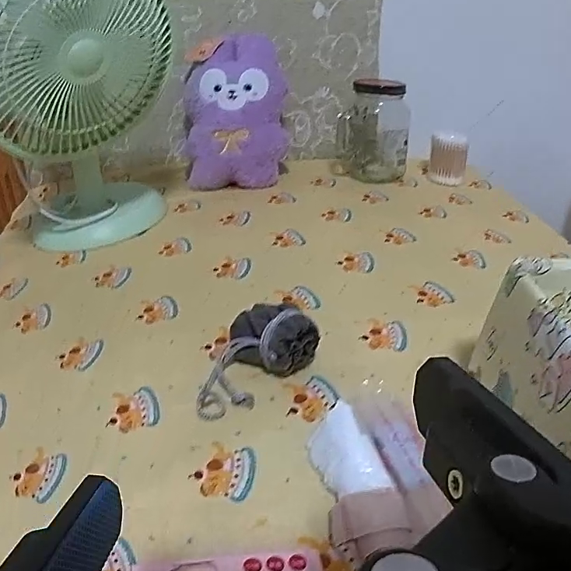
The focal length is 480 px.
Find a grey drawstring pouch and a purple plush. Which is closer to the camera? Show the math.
Grey drawstring pouch: at (278, 338), depth ~ 30.5 cm
Purple plush: at (233, 115), depth ~ 55.2 cm
Comparison: 30.5 < 55.2
Answer: grey drawstring pouch
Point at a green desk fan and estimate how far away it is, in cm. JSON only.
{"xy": [75, 92], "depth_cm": 34.9}
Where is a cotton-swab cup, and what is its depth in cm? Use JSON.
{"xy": [448, 159], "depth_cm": 61.5}
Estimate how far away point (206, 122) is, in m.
0.56
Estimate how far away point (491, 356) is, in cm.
27.9
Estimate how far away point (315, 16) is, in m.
0.57
